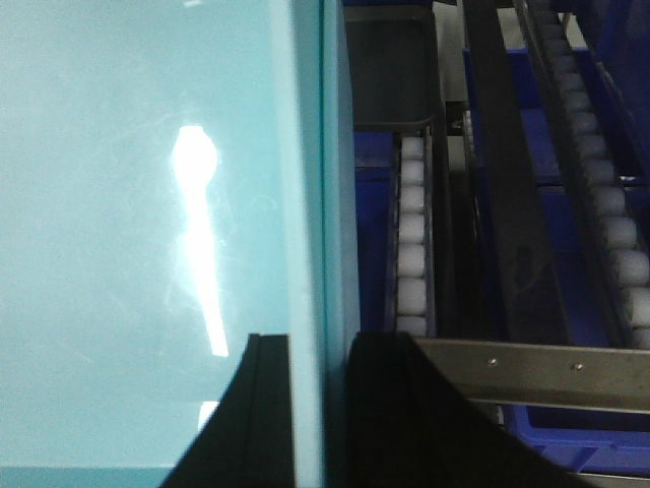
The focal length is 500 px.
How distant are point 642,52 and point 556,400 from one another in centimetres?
33.6

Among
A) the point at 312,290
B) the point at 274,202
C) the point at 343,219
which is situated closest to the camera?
the point at 312,290

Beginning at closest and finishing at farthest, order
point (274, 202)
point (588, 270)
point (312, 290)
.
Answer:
point (312, 290)
point (274, 202)
point (588, 270)

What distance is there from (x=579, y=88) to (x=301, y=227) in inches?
23.04

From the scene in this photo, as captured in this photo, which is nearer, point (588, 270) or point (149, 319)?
point (149, 319)

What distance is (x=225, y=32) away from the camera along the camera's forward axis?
0.173m

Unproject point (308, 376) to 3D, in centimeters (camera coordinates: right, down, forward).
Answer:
(-0.3, 2.4, 7.9)

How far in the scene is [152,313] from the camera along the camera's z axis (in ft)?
0.595

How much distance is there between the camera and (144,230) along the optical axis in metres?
0.180

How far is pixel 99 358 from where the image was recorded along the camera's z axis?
0.608ft

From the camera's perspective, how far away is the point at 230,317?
0.178 metres

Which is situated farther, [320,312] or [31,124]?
[31,124]

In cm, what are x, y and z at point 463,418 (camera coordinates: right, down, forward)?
(2.1, 2.9, 7.7)

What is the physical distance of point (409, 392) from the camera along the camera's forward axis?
8.6cm

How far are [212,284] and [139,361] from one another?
40mm

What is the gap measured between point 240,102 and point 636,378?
335mm

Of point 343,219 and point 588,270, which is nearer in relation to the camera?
point 343,219

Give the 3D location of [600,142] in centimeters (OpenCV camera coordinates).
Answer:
(28.1, -8.6, 51.6)

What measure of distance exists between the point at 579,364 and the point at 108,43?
13.57 inches

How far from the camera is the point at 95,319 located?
0.605ft

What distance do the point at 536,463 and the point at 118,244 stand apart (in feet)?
0.511

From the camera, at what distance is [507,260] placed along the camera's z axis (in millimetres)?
405

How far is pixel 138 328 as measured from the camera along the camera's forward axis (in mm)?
183
